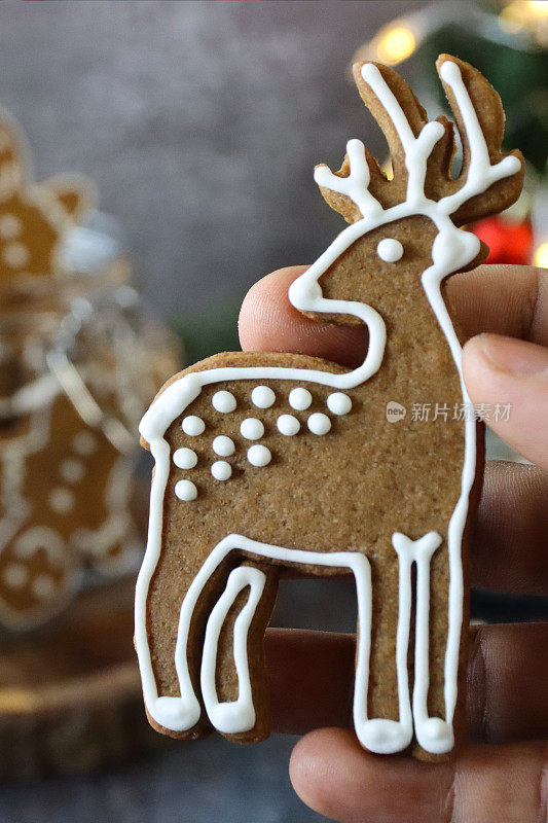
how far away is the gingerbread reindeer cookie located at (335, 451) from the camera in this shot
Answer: 21.8 cm
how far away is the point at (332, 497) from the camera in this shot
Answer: 21.8 cm
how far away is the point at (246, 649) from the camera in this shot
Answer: 22.2 cm
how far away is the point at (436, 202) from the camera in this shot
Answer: 21.7 cm
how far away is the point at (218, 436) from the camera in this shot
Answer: 21.9 cm
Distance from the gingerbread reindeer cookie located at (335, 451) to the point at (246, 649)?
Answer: 3.9 cm
